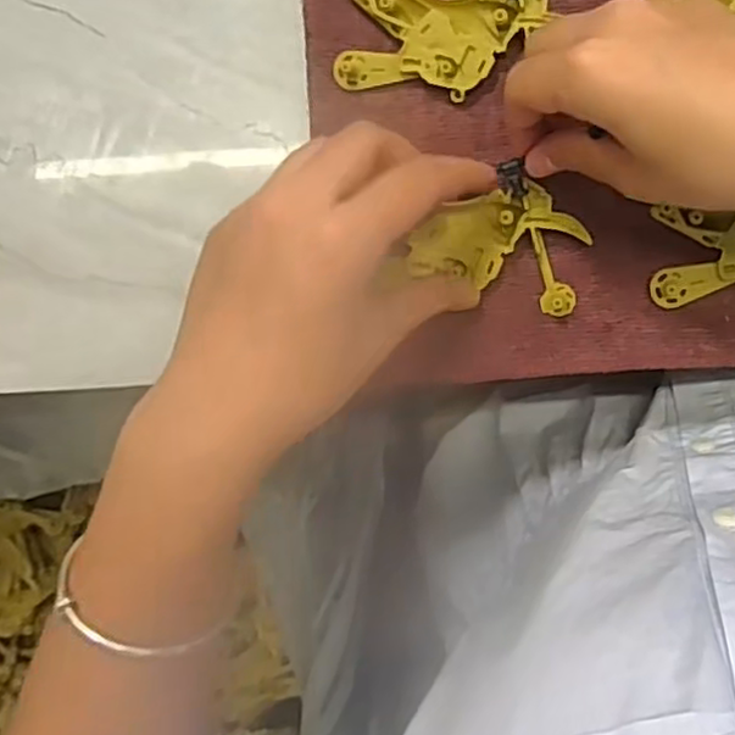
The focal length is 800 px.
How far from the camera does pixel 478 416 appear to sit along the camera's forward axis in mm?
496

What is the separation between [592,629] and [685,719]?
0.042 m

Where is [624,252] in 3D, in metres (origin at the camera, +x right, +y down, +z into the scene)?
(0.107, -0.048, 0.314)

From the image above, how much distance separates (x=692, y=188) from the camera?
0.777 feet

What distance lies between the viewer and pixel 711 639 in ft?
0.712

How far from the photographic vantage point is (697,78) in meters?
0.220

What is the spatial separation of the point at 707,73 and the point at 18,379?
322 mm

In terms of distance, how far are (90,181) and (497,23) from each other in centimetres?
19.1

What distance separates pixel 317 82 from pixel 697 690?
0.876ft

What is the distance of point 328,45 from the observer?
335mm

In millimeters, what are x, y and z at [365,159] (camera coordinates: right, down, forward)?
(1, -74, 279)

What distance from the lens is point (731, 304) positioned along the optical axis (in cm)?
30.1

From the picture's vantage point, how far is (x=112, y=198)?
378 millimetres

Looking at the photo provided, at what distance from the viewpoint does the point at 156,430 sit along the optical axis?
0.286 metres

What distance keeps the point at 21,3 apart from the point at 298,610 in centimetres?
34.2

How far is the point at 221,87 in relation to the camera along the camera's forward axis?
35.8 cm

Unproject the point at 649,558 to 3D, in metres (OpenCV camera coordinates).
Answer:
(0.095, 0.063, 0.261)
